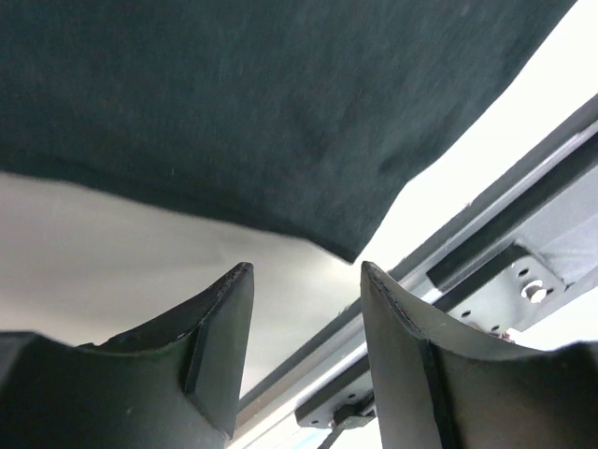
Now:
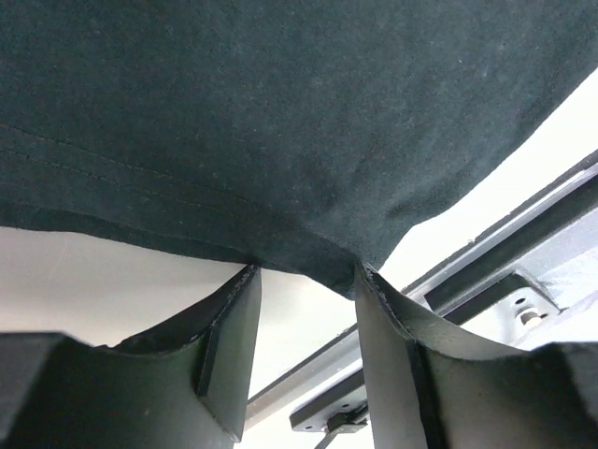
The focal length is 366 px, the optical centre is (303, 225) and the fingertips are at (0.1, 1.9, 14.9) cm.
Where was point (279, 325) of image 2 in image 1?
[279, 302]
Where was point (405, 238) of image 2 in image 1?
[399, 197]
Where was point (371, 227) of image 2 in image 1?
[364, 183]
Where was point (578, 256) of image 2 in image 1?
[580, 224]
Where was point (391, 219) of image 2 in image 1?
[383, 173]
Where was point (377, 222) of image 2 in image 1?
[370, 176]
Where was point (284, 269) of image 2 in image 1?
[281, 229]
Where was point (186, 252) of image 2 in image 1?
[180, 208]
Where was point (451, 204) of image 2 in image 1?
[443, 154]
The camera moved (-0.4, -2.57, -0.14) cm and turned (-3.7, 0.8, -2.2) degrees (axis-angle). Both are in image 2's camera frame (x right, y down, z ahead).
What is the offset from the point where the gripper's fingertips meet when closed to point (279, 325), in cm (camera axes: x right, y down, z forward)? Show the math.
Same point in image 1: (279, 302)
Lens distortion: small
Without the rotation = (279, 302) rotated by (3.7, -0.8, 2.2) degrees = (272, 277)
Shift in y = 277 - 325 = -48 px
Pixels from centre = 277 - 225 = 52 px
Depth = (focal length · move down - pixels from centre · move ahead) / shift = (366 · (-2.57) - 52 · (-0.14)) / (-48) = (-940.62 - (-7.28)) / (-48) = -933.34 / (-48) = 19.4 cm
Right of the camera = (x - centre x) · depth / focal length = (279 - 303) · 19.4 / 366 = -1.3 cm
Down from the camera = (y - centre y) · depth / focal length = (325 - 225) · 19.4 / 366 = 5.3 cm
Offset = (right, down, depth) - fingertips = (-1.3, 5.3, 19.4) - (0.1, 1.9, 14.9) = (-1.4, 3.4, 4.5) cm
Would the fingertips close on that exact spot? no
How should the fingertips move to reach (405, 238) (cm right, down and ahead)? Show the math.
Same point in image 1: (399, 197)
Lens distortion: small
Without the rotation = (399, 197) rotated by (3.7, -0.8, 2.2) degrees = (396, 177)
Shift in y = 177 - 238 = -61 px
Pixels from centre = 177 - 225 = -48 px
Depth = (focal length · move down - pixels from centre · move ahead) / shift = (366 · (-2.57) - (-48) · (-0.14)) / (-61) = (-940.62 - 6.72) / (-61) = -947.34 / (-61) = 15.5 cm
Right of the camera = (x - centre x) · depth / focal length = (405 - 303) · 15.5 / 366 = 4.3 cm
Down from the camera = (y - centre y) · depth / focal length = (238 - 225) · 15.5 / 366 = 0.6 cm
Offset = (right, down, depth) - fingertips = (4.3, 0.6, 15.5) - (0.1, 1.9, 14.9) = (4.2, -1.3, 0.6) cm
Would the fingertips close on that exact spot? maybe
